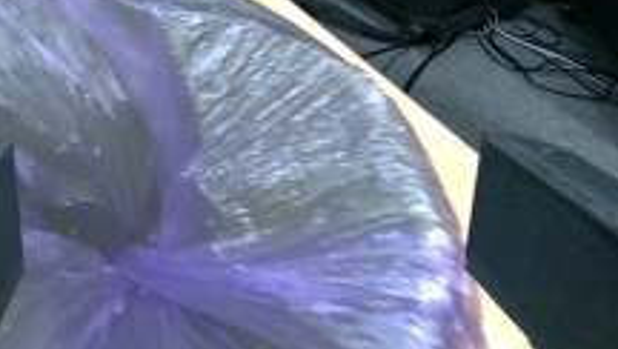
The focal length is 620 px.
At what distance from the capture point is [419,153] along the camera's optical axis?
0.596 feet

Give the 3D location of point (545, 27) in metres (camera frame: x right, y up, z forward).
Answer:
(0.706, 0.455, 2.026)

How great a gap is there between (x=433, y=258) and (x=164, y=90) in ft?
0.294

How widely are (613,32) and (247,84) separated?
1833 millimetres

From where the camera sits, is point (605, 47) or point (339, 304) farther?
point (605, 47)

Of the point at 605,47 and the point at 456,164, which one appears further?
the point at 605,47

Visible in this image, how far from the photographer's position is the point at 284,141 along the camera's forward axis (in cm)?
17.9

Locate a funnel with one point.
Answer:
(150, 261)

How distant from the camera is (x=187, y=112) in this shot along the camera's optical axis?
18.3 centimetres

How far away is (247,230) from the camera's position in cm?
17.2

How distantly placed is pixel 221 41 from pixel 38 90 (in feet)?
0.197

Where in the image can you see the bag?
(58, 193)

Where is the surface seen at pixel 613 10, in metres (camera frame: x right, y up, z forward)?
(0.793, 0.442, 1.788)

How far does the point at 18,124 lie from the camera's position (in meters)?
0.181

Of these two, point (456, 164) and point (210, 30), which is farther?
point (456, 164)

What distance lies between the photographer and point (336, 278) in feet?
0.531

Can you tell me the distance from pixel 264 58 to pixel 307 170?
0.037 metres

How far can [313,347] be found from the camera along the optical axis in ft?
0.489

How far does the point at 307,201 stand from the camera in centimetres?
17.3
